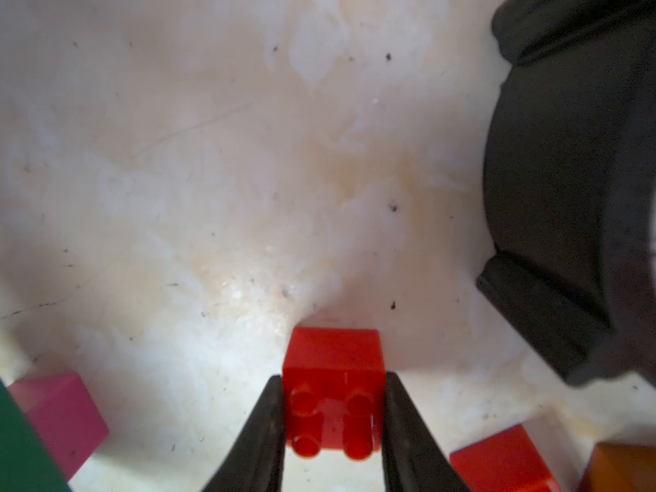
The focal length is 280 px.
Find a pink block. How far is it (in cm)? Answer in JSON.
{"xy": [61, 415], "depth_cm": 10.7}
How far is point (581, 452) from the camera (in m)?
0.110
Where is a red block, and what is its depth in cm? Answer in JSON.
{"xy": [332, 351], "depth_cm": 8.7}
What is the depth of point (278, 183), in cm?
8.8
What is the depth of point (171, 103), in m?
0.083
